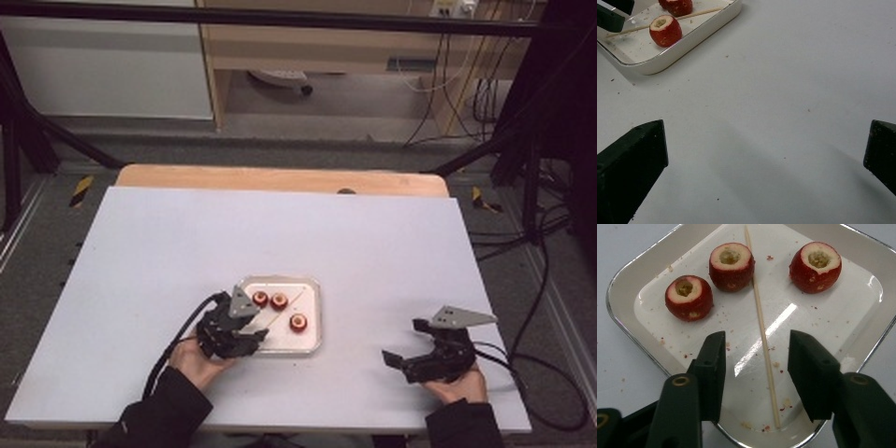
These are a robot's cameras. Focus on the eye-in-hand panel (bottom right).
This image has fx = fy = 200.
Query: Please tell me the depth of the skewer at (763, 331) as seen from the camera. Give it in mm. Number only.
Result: 128
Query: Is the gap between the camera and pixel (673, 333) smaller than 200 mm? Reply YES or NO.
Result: YES
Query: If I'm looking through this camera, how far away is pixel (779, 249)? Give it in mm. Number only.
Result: 155
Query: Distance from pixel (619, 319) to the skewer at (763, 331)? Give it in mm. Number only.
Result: 87
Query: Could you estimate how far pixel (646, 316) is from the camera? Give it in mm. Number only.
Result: 134
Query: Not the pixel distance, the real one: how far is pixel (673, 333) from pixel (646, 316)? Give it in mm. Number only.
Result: 24
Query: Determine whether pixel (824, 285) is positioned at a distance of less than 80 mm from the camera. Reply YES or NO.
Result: NO
